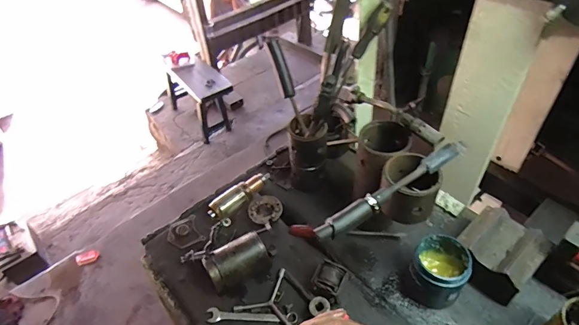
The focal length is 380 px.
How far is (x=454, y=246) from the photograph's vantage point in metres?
0.653

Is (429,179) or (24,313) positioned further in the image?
(24,313)

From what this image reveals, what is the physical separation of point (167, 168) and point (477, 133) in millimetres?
2107

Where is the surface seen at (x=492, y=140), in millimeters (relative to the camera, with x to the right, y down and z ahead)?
(442, -48, 820)

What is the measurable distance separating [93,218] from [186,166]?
25.34 inches

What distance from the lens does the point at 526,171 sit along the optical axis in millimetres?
1337

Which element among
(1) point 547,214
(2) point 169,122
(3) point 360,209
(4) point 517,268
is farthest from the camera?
(2) point 169,122

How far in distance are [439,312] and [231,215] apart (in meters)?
0.455

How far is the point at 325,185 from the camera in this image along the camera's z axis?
86.2 cm

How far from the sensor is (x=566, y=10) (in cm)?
56.2

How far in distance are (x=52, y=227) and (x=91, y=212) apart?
0.250 m

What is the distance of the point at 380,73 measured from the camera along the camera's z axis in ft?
7.503

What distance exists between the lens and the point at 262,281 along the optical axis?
74.4 centimetres

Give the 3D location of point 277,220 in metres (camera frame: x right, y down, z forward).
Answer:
(-0.025, 0.127, 0.820)

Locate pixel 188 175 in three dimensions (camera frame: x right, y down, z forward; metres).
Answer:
(-0.680, 0.086, 2.523)

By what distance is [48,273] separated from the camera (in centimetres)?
169.8

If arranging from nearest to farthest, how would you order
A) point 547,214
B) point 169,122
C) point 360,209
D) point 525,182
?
point 360,209, point 547,214, point 525,182, point 169,122

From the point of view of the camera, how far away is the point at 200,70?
8.532ft

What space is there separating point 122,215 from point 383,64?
1814 mm

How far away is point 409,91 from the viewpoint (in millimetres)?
2351

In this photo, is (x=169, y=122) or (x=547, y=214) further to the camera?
(x=169, y=122)

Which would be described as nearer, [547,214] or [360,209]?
[360,209]

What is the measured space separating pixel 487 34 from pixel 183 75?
2.157 metres
